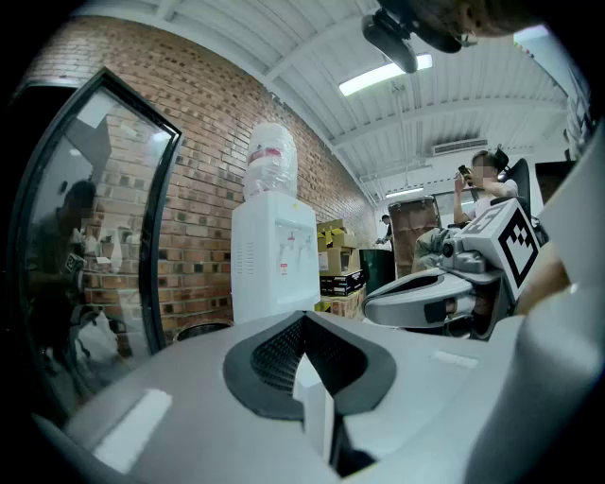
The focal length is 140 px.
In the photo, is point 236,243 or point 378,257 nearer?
point 236,243

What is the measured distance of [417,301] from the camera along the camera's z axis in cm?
9.4

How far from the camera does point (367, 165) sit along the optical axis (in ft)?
11.125

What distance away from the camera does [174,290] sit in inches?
19.35

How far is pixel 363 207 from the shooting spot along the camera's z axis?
3753mm

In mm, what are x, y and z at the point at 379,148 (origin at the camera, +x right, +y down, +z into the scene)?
(1848, -2213, 2814)

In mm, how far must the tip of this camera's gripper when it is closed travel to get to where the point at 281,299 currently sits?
404

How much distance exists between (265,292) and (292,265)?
0.545ft

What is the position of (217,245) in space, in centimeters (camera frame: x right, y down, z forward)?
(-44.6, 2.1, 69.1)

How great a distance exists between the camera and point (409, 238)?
1085mm

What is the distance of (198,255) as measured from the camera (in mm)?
603

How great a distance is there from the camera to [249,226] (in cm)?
52.2

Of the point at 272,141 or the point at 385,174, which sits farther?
the point at 385,174

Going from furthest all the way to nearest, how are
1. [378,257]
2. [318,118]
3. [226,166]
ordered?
[318,118], [378,257], [226,166]

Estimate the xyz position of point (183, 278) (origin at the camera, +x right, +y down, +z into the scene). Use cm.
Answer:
(-54.4, 17.1, 53.5)

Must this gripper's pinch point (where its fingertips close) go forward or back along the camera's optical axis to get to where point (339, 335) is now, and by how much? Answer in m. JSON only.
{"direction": "back", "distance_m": 0.045}

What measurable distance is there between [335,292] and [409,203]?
1.038m

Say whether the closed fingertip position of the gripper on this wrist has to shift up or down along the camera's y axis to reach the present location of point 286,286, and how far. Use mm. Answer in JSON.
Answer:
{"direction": "down", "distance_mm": 118}

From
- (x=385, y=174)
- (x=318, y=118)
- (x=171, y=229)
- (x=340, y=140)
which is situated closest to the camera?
(x=171, y=229)

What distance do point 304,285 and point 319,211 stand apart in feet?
3.863

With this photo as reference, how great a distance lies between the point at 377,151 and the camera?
2909 mm

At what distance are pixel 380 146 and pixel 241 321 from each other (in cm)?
399.7

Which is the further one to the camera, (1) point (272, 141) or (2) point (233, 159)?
(2) point (233, 159)

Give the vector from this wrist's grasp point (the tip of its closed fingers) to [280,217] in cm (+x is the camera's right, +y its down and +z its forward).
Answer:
(-8.4, -13.5, 38.1)

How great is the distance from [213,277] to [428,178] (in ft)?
19.346

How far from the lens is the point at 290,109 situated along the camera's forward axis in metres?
1.470

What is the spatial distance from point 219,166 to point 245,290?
28.69 inches
